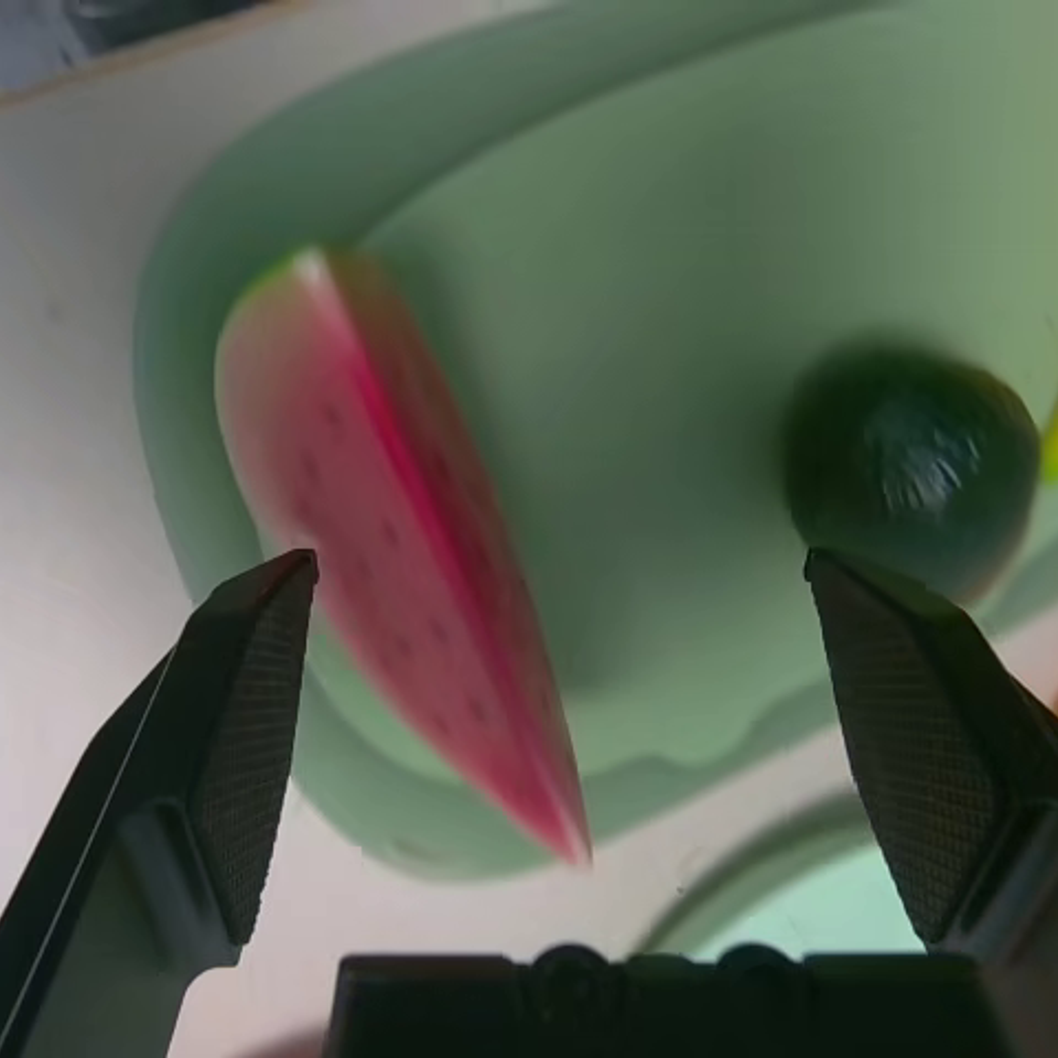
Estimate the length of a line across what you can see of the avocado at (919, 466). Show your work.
Physical span ≈ 6.1 cm
Endpoints: (788, 417), (1029, 508)
Span in the image = √((1029 − 788)² + (508 − 417)²) = 258 px
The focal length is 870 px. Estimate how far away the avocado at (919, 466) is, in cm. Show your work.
Depth = focal length × physical span / span in the image = 870 × 6.1 / 258 = 20.6 cm
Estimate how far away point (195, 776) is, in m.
0.080
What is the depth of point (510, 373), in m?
0.200
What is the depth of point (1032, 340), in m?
0.249
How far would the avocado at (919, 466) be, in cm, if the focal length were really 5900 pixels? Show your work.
Depth = focal length × physical span / span in the image = 5900 × 6.1 / 258 = 139.5 cm
